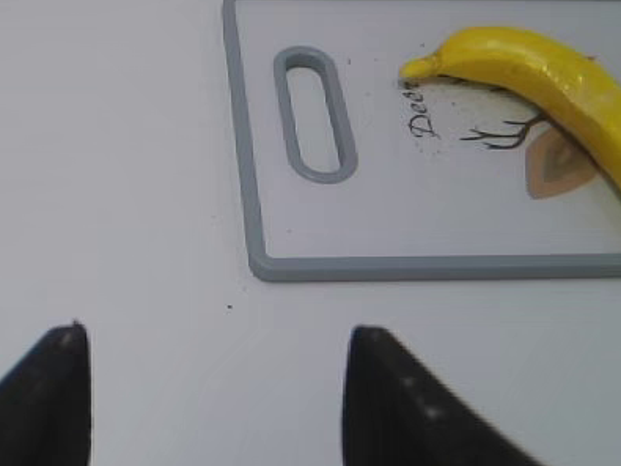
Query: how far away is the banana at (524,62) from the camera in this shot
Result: ~18.0 inches
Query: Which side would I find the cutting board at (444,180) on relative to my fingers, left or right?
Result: right
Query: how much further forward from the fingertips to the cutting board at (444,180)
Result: ~12.1 inches
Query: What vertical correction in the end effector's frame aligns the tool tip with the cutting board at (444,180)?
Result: down 3.1 inches
